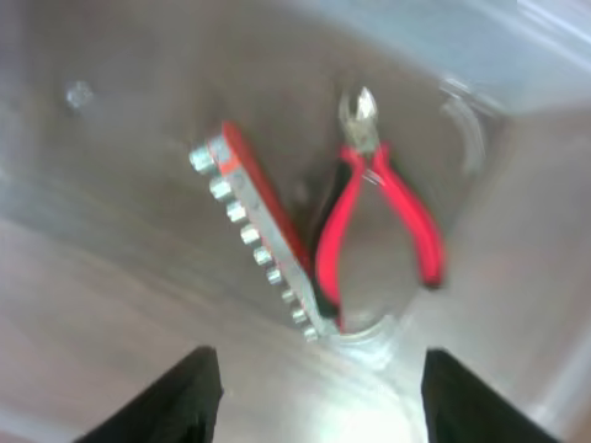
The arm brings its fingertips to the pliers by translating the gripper 24 mm to the right, 17 mm up and 130 mm forward.
